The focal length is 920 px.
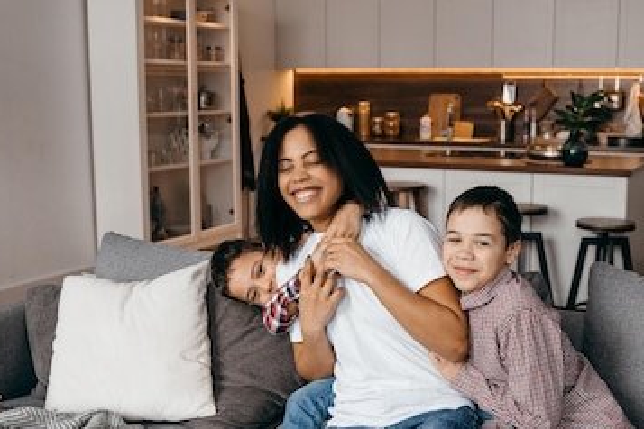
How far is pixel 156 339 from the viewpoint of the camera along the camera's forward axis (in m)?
2.47

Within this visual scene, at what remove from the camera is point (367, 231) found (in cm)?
213

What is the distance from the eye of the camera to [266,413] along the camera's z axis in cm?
250

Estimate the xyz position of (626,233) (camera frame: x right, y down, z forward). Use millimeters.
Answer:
(1673, 102, 4942)

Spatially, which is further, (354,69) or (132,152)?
(354,69)

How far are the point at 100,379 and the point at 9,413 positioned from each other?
0.75 feet

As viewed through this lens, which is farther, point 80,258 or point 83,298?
point 80,258

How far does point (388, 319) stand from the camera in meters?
2.06

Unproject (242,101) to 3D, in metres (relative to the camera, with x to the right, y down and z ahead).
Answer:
(-0.61, -0.88, 7.36)

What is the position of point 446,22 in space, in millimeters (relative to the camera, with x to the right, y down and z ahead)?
(1005, -1549, 7443)

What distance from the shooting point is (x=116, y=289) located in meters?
2.60

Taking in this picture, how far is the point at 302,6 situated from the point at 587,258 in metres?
3.97

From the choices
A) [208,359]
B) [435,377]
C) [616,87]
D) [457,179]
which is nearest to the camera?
[435,377]

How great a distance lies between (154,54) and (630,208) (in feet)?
10.1

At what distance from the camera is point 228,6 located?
6637 millimetres

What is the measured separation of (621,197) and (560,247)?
44 centimetres

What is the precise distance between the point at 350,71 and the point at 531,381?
21.2ft

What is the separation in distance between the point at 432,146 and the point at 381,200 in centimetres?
542

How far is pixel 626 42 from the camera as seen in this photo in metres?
6.78

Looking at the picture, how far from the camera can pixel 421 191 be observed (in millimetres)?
5297

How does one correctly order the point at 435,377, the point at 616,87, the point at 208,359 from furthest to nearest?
1. the point at 616,87
2. the point at 208,359
3. the point at 435,377

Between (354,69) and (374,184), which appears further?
(354,69)

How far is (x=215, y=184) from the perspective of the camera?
21.8ft
